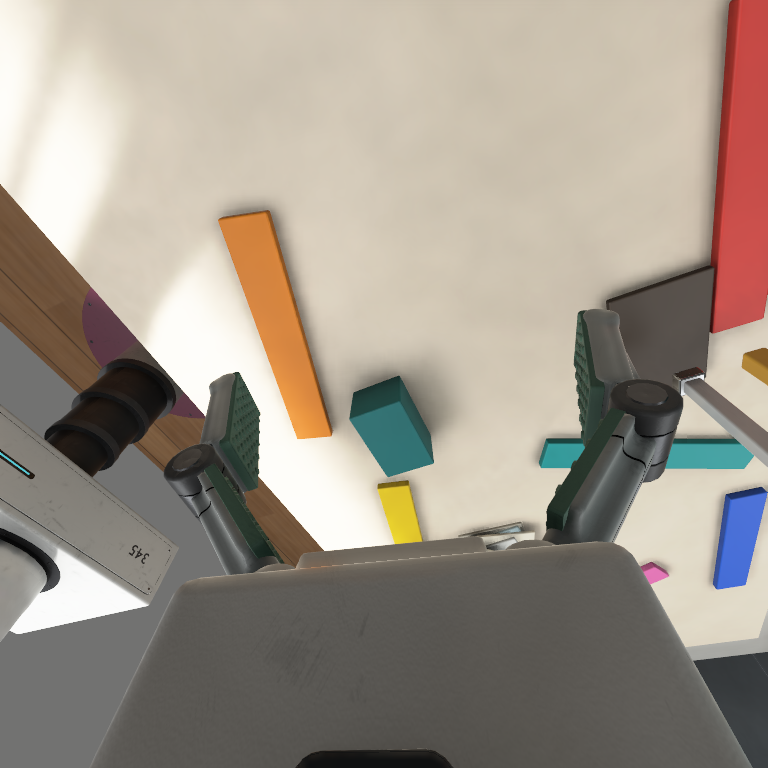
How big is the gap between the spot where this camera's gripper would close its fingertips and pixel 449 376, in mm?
268

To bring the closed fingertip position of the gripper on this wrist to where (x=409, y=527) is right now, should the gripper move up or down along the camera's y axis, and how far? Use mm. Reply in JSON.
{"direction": "down", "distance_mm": 225}

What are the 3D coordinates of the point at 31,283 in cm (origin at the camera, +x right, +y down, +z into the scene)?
(-111.8, -31.9, 117.0)

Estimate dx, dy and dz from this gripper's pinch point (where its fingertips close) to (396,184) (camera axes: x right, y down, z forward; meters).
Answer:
(0.003, -0.160, 0.152)

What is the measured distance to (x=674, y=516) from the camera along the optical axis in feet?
1.802

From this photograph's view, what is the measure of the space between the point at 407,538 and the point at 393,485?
0.121 metres

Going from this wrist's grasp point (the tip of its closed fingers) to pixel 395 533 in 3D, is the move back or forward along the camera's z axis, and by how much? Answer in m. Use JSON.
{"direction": "forward", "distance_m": 0.412}

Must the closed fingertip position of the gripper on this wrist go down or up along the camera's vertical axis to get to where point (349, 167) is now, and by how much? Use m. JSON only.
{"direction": "up", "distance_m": 0.171}

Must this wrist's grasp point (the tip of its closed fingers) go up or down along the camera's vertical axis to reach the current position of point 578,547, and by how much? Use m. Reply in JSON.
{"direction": "down", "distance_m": 0.032}

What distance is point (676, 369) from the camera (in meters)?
0.392

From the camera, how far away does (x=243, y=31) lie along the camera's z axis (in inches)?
10.19

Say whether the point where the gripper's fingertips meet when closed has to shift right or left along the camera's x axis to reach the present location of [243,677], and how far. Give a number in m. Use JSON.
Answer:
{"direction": "left", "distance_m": 0.027}

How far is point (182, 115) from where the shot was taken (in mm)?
287

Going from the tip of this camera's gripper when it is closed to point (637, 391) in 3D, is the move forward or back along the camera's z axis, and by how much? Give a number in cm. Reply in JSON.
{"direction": "back", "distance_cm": 6.1}

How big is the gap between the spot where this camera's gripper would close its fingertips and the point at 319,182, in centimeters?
23.2

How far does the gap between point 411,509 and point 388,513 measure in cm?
3.5

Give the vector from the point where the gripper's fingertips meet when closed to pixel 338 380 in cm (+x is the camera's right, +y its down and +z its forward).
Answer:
(-6.0, 0.3, 26.6)

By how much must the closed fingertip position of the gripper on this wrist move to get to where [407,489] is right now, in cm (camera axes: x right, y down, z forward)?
(2.5, 15.4, 35.3)

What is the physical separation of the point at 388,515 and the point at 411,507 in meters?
0.038

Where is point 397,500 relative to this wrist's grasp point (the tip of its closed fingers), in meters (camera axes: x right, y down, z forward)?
(0.011, 0.173, 0.367)
